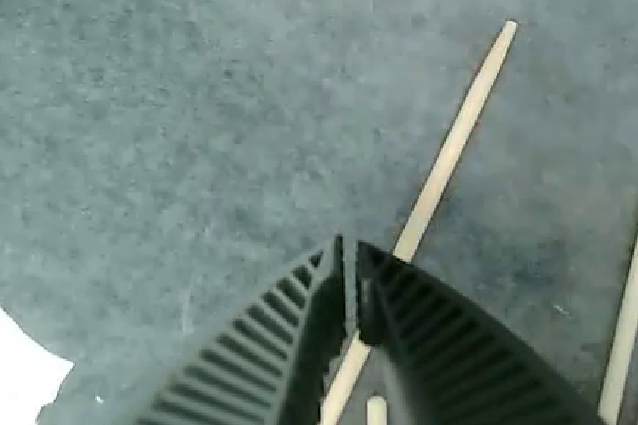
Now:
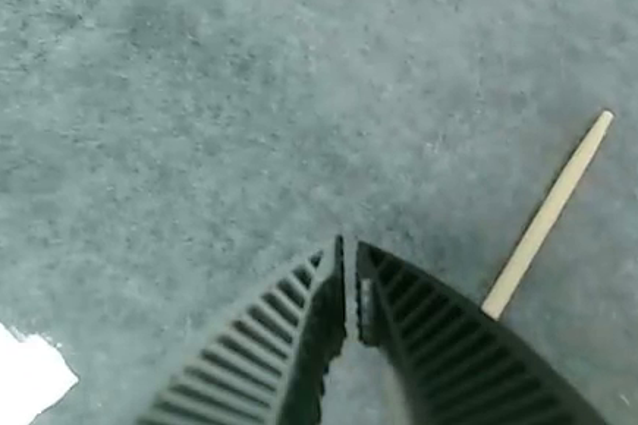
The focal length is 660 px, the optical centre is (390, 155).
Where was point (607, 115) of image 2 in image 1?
[511, 24]
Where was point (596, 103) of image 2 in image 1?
[499, 14]
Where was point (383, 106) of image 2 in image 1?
[275, 46]
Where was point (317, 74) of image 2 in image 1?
[200, 21]
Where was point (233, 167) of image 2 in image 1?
[124, 129]
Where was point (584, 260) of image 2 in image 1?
[504, 175]
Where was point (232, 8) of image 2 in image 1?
out of view
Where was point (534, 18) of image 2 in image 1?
out of view
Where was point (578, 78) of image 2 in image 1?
out of view
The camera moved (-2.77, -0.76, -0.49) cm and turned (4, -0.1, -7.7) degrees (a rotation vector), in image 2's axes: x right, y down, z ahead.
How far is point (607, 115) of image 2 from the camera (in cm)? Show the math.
Match in image 1: (511, 24)
Lens distortion: small
With the camera's turn undone = (511, 24) rotated by (-4, 0.1, 7.7) degrees = (524, 88)
Shift in x = 524 - 607 = -83 px
Pixels from centre = 524 - 390 = 134 px
Depth = (focal length · move right - pixels from centre · move ahead) / shift = (660 · (-2.77) - 134 · (-0.49)) / (-83) = (-1828.2 - (-65.66)) / (-83) = -1762.54 / (-83) = 21.2 cm
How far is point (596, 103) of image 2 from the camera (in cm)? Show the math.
Match in image 1: (499, 14)
Lens distortion: small
With the camera's turn undone = (499, 14) rotated by (-4, 0.1, 7.7) degrees = (514, 77)
Shift in x = 514 - 596 = -82 px
Pixels from centre = 514 - 390 = 124 px
Depth = (focal length · move right - pixels from centre · move ahead) / shift = (660 · (-2.77) - 124 · (-0.49)) / (-82) = (-1828.2 - (-60.76)) / (-82) = -1767.44 / (-82) = 21.6 cm
